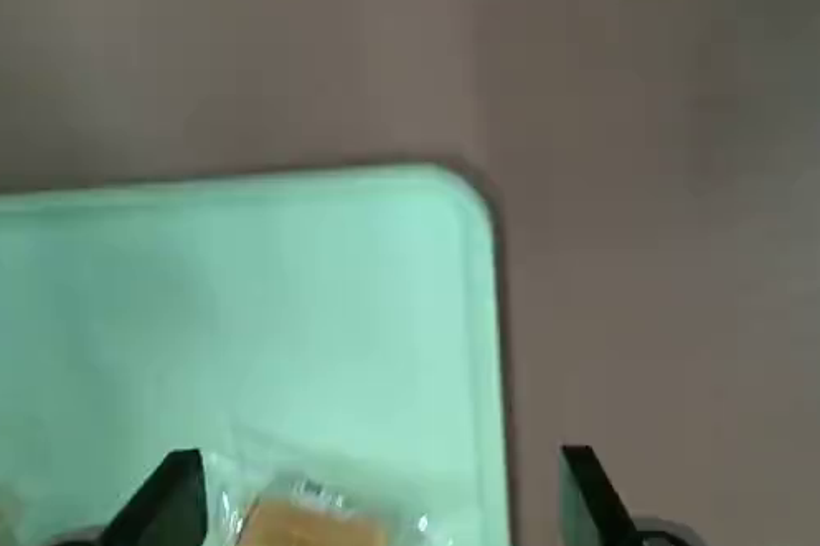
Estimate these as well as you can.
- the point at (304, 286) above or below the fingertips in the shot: Above.
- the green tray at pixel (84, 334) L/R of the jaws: Left.
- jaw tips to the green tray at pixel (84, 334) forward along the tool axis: 158 mm.
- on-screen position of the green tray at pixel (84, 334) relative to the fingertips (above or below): Above.
